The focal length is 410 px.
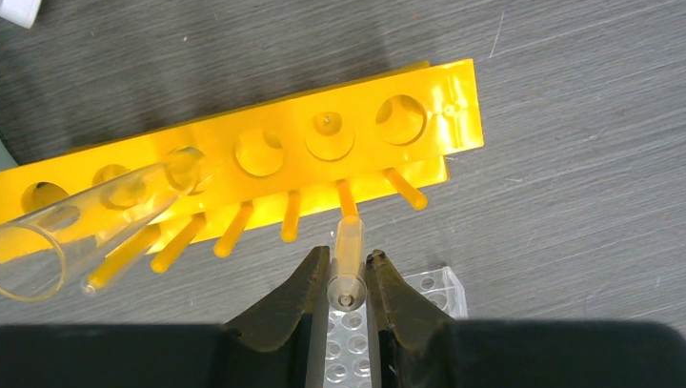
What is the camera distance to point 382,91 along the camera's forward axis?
0.573 ft

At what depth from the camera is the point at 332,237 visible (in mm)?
288

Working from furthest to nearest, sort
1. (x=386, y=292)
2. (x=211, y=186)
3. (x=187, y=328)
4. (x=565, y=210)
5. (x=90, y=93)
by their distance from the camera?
(x=565, y=210) → (x=90, y=93) → (x=211, y=186) → (x=386, y=292) → (x=187, y=328)

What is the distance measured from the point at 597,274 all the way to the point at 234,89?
29.3 centimetres

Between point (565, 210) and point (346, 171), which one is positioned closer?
point (346, 171)

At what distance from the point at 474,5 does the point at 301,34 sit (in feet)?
0.354

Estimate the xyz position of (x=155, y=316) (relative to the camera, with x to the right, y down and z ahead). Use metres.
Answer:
(-0.135, 0.088, 0.296)

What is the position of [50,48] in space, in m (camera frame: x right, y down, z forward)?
(-0.173, -0.086, 0.249)

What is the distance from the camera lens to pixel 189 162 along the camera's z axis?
0.566 ft

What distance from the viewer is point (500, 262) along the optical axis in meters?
0.298

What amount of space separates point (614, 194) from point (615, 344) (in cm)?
30.9

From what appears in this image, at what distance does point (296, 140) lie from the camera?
0.589 ft

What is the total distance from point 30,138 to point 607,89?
1.225ft

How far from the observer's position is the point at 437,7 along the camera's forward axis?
0.829ft

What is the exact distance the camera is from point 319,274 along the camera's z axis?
115mm

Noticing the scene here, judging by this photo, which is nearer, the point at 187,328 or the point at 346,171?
the point at 187,328

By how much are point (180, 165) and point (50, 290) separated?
8.3cm

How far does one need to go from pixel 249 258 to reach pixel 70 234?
195mm

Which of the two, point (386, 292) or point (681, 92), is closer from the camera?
point (386, 292)

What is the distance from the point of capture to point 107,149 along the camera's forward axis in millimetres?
176

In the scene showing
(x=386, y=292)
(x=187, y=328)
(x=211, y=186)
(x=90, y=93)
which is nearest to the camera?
(x=187, y=328)

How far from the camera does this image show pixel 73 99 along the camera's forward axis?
257 millimetres

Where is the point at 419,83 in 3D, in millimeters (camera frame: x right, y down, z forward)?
(32, -46, 174)
